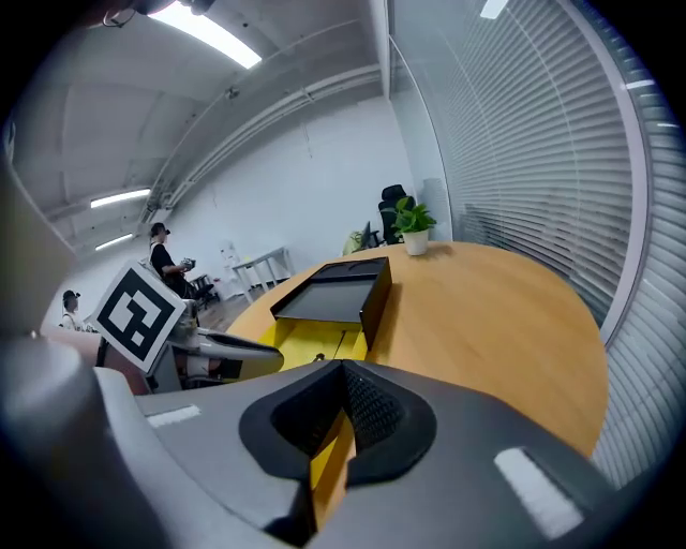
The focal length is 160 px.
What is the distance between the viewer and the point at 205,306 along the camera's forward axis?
336.8 cm

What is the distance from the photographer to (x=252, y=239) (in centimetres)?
309.8

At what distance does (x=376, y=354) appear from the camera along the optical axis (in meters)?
0.25

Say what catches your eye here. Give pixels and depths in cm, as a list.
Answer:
- box (332,295): 34.5 cm

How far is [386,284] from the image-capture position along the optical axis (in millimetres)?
379

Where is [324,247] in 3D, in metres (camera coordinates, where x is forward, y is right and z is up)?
(2.850, -0.340, 0.501)

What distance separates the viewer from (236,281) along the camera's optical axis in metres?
3.46

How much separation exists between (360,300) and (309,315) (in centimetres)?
9.9

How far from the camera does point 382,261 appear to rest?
40.9 cm

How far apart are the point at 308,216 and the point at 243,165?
1.73m

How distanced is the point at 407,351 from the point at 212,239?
4651 millimetres

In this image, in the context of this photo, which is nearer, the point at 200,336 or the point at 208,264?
the point at 200,336

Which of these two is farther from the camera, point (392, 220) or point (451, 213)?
point (392, 220)

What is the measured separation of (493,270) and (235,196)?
3.93m

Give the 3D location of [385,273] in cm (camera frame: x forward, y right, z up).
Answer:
(37.5, 9.9, 0.3)

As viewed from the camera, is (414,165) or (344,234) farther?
(344,234)

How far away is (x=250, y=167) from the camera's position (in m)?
2.49

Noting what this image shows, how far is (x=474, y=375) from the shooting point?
156mm
